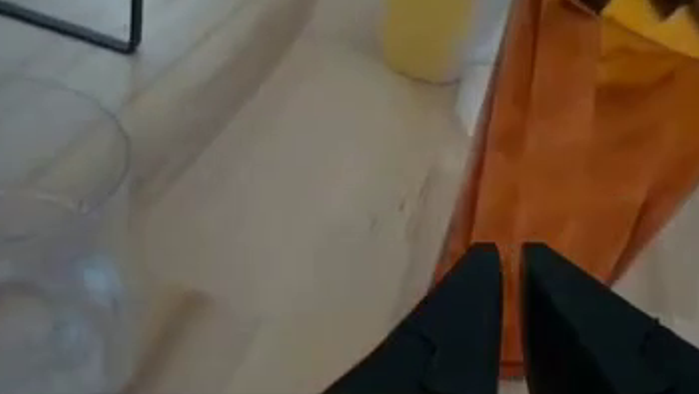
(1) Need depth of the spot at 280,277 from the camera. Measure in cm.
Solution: Roughly 28.7cm.
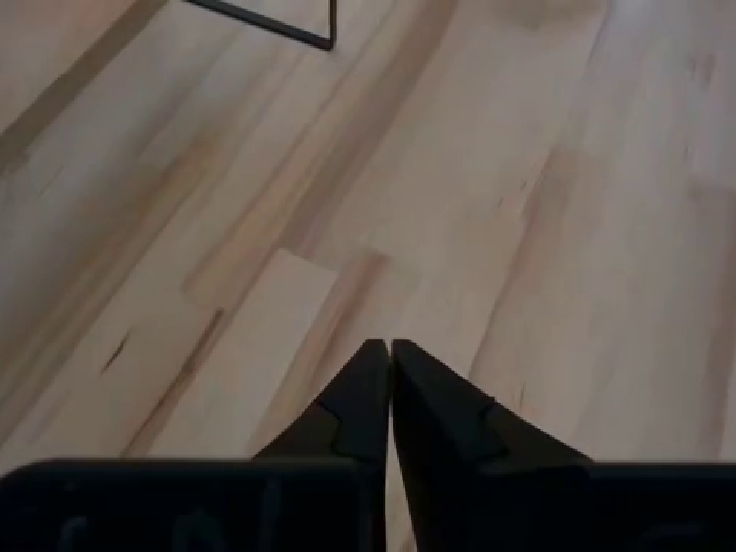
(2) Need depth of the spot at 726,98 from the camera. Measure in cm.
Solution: Roughly 39.6cm.
